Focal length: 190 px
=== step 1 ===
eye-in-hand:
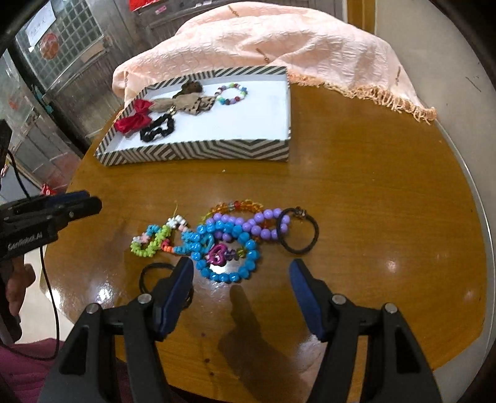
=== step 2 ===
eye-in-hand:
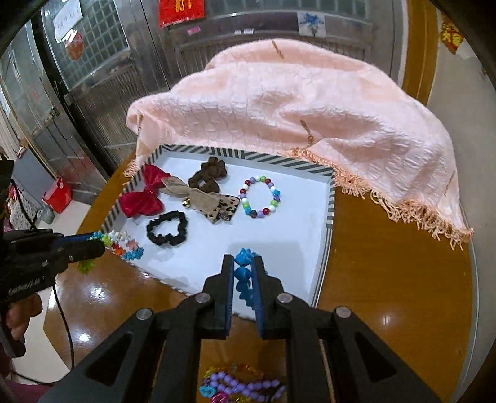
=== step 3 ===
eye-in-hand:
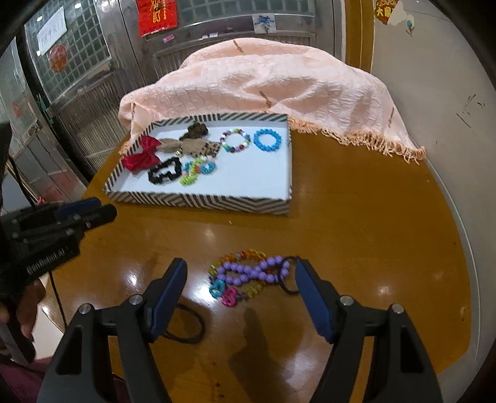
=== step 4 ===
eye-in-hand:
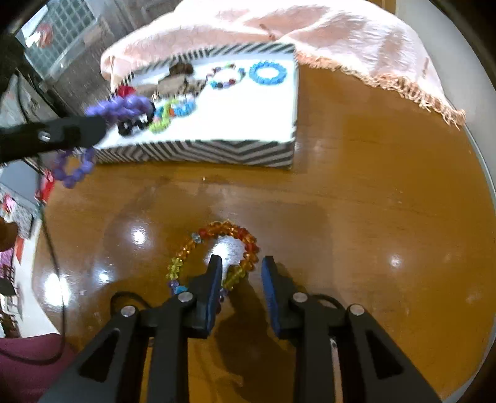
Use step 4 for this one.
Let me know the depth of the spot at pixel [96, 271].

It's 0.162 m away.

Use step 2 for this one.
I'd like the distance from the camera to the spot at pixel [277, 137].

Roughly 0.334 m.

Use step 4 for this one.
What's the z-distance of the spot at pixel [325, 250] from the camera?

About 0.130 m from the camera.

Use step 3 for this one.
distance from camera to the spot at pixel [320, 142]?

It's roughly 0.342 m from the lens.

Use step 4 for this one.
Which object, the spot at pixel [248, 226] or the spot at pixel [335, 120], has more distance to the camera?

The spot at pixel [335, 120] is the farther one.

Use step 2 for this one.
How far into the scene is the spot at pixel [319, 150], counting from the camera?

I'd say 0.310 m.

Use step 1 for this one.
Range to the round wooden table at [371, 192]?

Looks like 0.180 m.

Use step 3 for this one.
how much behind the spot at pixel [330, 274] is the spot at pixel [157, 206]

My estimate is 0.096 m.

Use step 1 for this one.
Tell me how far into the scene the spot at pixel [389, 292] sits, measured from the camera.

Roughly 0.130 m.

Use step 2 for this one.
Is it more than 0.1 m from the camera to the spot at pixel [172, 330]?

No.

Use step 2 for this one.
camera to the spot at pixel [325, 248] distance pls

About 0.205 m.

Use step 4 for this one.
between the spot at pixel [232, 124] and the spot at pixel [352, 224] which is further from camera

The spot at pixel [232, 124], it's more distant.

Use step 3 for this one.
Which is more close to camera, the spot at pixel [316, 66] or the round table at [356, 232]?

Closer: the round table at [356, 232]

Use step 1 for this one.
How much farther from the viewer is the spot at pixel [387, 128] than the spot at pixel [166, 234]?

By about 0.031 m.

